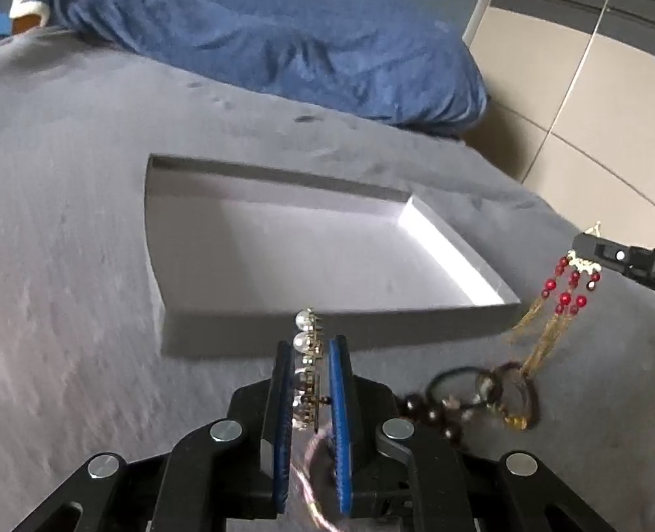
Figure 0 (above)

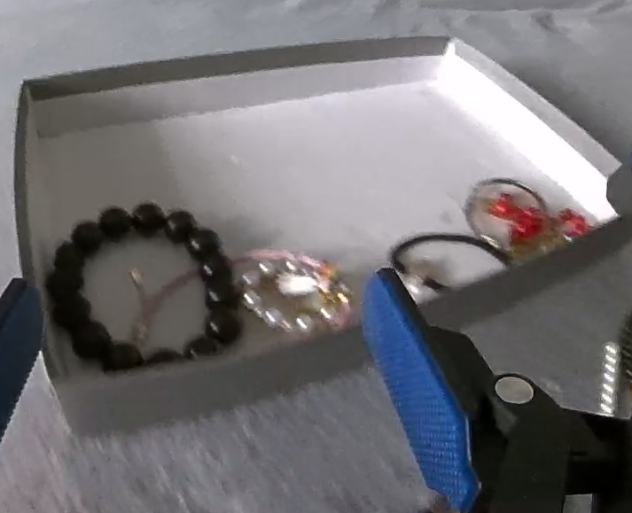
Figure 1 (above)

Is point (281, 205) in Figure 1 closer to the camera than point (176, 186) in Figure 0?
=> Yes
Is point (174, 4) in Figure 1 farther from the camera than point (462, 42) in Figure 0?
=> No
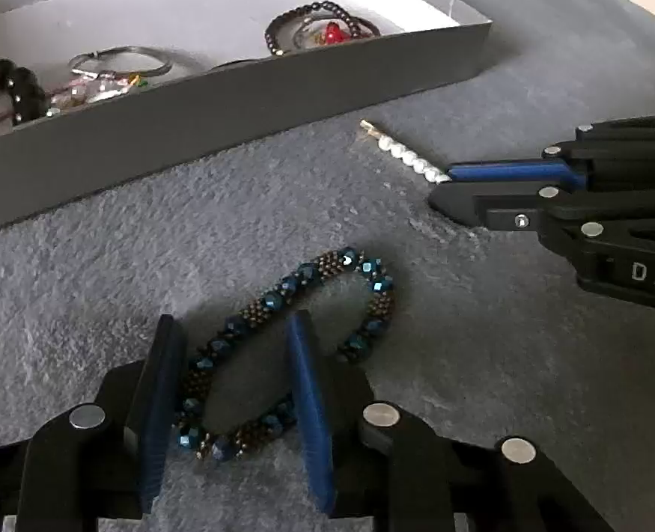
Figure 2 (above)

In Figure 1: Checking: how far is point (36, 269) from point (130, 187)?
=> 85 mm
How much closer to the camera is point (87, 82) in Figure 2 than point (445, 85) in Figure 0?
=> 889 mm
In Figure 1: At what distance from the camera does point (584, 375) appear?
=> 216 mm
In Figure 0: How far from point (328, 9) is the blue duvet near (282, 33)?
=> 262 mm
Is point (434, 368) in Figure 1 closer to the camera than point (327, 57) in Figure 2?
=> Yes
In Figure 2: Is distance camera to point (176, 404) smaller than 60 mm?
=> No
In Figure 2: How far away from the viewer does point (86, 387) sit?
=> 101 mm
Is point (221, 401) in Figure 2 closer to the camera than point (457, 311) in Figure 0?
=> Yes
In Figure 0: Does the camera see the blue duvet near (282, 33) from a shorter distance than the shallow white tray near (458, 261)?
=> No
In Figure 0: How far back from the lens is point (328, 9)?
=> 1077 mm
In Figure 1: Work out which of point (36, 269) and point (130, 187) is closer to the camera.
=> Point (36, 269)
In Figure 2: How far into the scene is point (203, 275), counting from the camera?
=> 128 mm
